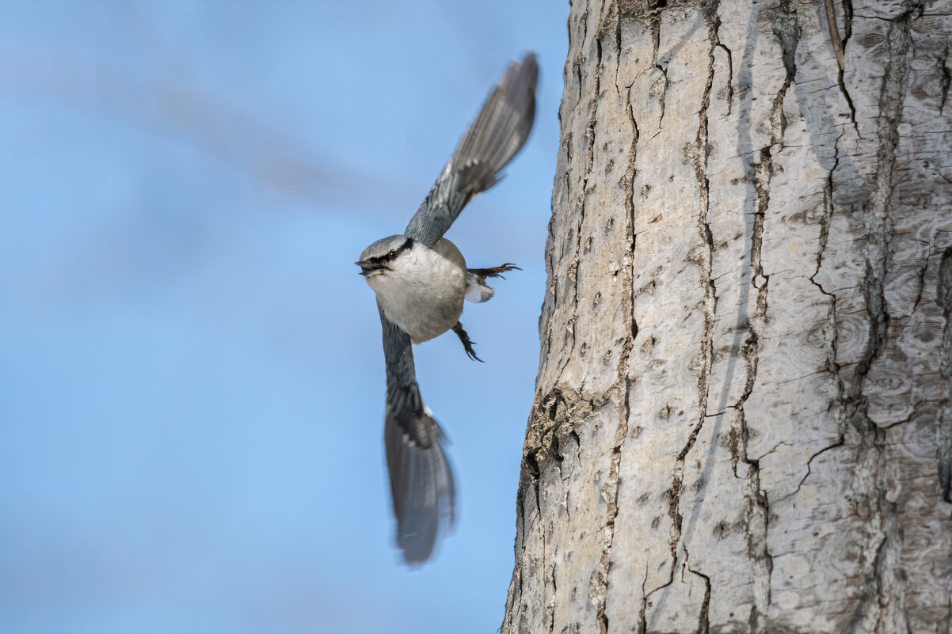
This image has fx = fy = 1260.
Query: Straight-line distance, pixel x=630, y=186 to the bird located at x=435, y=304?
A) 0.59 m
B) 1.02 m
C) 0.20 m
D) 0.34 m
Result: C
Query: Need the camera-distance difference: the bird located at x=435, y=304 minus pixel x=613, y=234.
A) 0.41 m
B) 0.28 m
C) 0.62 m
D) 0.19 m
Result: D
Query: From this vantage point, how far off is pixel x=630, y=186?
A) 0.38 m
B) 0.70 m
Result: A
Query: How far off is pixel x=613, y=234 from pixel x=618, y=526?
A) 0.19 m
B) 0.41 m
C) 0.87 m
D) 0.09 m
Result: D
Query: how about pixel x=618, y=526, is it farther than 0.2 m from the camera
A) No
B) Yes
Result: B
